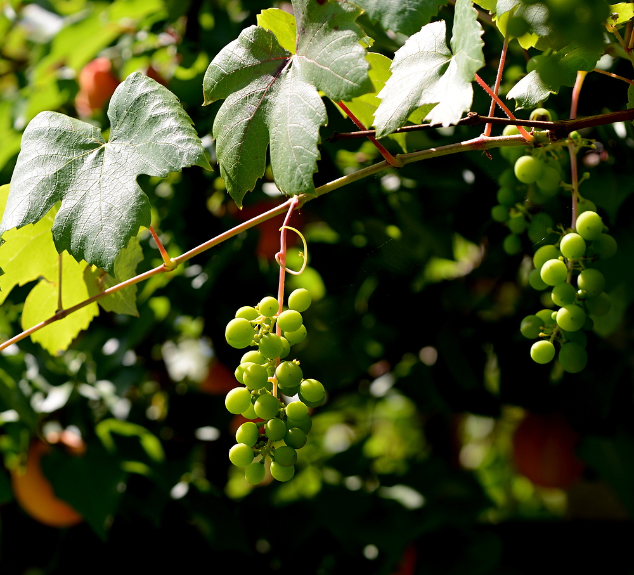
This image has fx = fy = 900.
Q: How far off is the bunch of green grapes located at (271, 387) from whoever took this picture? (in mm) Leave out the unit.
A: 463
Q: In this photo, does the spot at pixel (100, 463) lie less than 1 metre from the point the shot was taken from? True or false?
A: True
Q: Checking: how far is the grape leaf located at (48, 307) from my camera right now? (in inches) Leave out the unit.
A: 22.9
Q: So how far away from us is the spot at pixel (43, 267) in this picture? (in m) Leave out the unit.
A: 0.568
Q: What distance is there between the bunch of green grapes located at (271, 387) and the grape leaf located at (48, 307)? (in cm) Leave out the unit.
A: 19.4
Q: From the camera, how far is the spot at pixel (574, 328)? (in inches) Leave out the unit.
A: 18.7
